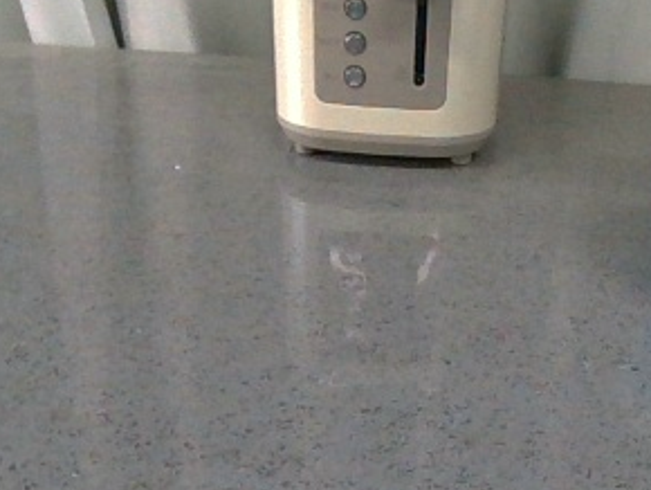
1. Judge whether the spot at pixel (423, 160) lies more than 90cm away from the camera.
No.
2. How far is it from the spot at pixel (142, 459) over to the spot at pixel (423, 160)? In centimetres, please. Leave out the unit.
35.1
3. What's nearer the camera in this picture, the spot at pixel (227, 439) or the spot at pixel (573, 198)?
spot at pixel (227, 439)
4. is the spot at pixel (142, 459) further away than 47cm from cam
No.
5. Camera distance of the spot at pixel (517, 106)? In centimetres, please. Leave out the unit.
75.3
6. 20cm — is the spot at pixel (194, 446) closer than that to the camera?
No.
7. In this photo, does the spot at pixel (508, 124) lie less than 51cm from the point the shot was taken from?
No.
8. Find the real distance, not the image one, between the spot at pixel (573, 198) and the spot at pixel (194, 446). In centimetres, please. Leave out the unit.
32.4
